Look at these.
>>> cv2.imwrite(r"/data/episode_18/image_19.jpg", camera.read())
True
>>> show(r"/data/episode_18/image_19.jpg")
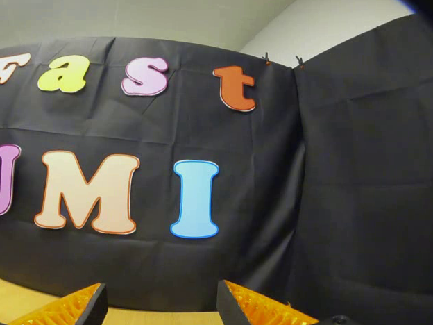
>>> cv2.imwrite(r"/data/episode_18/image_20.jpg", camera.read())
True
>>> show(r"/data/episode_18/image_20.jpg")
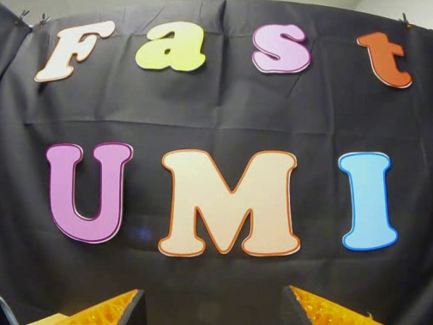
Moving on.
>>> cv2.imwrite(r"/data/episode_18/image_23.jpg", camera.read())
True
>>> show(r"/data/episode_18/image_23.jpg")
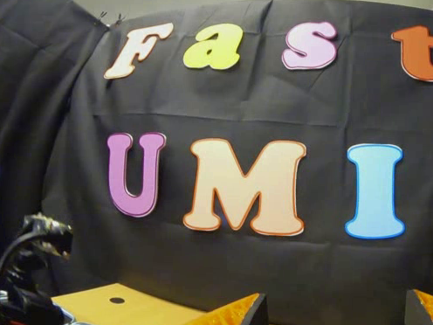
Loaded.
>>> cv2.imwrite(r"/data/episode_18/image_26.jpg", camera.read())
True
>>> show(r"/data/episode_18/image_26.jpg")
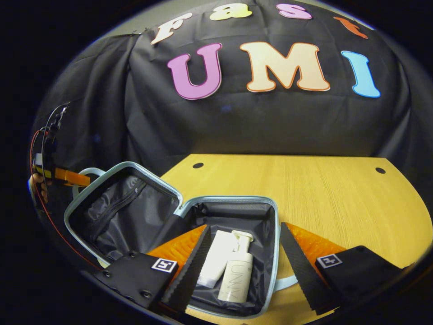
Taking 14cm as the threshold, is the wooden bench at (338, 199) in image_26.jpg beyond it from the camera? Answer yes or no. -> Yes
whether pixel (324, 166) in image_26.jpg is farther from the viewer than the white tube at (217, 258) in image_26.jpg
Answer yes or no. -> Yes
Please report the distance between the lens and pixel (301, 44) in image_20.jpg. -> 86.3cm
